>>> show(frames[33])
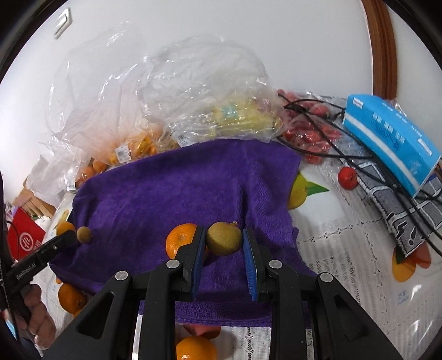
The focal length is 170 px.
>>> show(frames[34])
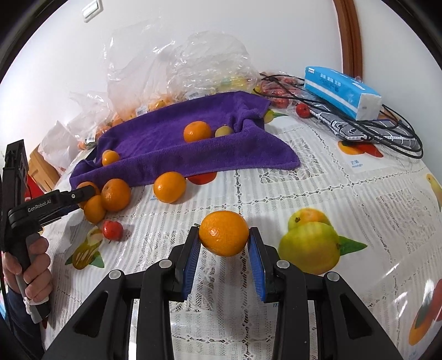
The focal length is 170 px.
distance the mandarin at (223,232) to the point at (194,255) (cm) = 2.3
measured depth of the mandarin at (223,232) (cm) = 10.3
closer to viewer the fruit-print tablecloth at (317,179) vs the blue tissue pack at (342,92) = fruit-print tablecloth
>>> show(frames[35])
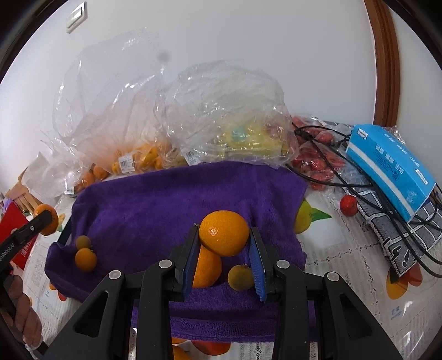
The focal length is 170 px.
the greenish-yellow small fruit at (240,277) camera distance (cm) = 12.9
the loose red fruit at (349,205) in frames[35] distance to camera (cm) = 16.9
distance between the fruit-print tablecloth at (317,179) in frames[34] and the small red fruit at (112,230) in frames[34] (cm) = 22.2
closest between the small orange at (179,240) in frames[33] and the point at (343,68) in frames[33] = small orange at (179,240) in frames[33]
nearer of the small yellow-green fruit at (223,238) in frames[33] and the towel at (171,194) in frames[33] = small yellow-green fruit
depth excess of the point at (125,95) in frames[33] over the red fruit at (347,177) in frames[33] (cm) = 4.0
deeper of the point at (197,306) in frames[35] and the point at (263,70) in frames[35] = point at (263,70) in frames[35]
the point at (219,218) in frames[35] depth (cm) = 11.1
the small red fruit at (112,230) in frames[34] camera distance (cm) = 14.7
